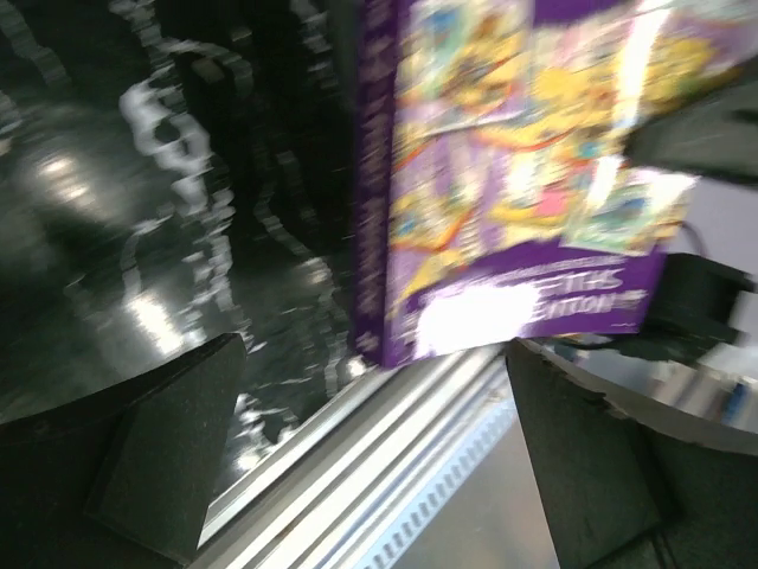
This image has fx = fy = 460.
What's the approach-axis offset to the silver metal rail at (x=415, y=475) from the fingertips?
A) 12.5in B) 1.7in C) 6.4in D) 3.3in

B)

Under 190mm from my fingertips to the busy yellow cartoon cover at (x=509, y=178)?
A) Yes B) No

A)

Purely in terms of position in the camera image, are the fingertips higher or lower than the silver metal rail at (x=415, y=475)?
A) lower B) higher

B)

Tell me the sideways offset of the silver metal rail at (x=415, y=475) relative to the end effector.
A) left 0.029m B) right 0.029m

B)

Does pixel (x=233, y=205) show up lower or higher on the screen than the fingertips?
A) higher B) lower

A)

